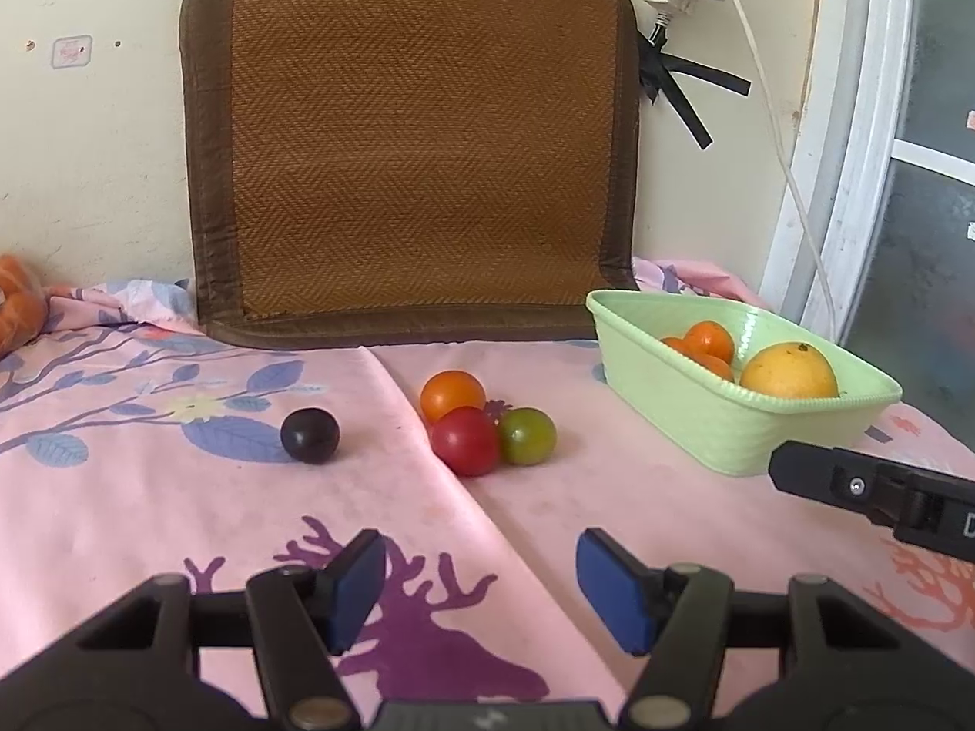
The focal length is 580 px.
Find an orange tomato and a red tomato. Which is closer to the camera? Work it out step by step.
Orange tomato: pixel (451, 390), depth ≈ 27.7 cm
Red tomato: pixel (464, 439), depth ≈ 24.0 cm
Comparison: 24.0 < 27.7
Answer: red tomato
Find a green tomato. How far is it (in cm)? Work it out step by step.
Pixel: (528, 432)
Edges: (499, 436), (556, 436)
Apparent size = 556 - 499 = 57 px
Real size ≈ 2.6 cm
Depth = focal length * real size / apparent size = 580 * 2.6 / 57 = 26.5 cm
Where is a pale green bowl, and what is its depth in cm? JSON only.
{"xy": [725, 425], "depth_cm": 26.2}
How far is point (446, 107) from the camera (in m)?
0.407
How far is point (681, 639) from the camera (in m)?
0.075
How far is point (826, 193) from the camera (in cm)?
57.1
